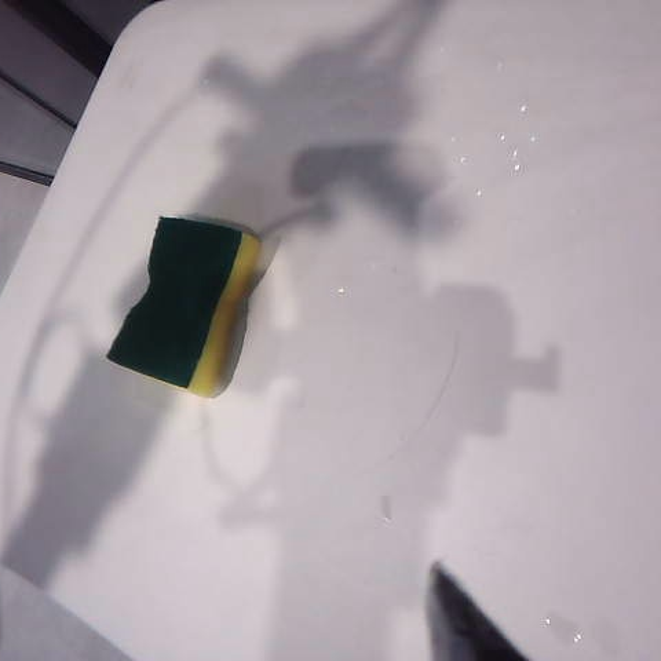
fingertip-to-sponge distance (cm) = 30.1
